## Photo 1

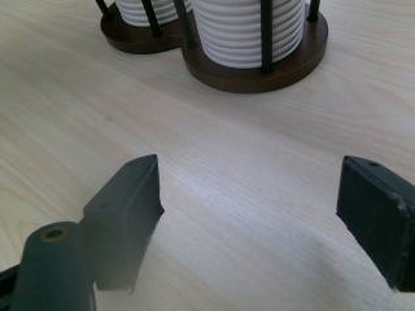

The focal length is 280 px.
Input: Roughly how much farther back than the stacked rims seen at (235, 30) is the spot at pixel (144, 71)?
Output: 6.0 cm
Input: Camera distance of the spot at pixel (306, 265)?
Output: 12.1 cm
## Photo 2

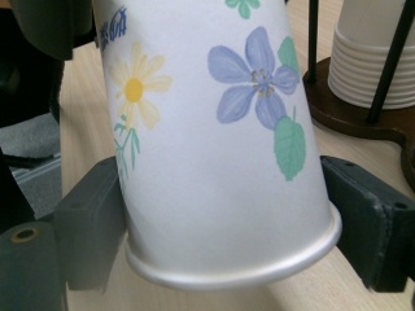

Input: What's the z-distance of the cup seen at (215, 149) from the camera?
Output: 5.3 cm
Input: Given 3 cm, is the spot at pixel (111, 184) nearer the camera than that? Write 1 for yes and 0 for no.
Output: 0
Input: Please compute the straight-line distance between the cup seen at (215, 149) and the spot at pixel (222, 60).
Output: 1.7 cm
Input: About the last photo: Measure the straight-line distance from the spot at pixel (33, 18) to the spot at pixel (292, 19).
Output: 35.7 cm
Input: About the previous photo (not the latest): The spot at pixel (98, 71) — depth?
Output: 23.5 cm
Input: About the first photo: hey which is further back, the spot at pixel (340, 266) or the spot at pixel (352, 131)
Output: the spot at pixel (352, 131)
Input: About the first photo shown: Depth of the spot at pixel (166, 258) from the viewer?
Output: 13.6 cm
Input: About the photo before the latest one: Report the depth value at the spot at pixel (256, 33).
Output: 16.1 cm
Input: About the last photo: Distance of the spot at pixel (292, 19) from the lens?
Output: 35.5 cm
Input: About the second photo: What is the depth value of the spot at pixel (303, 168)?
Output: 5.8 cm
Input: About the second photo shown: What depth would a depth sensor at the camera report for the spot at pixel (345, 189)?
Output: 7.0 cm
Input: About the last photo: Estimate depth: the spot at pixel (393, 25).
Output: 16.7 cm
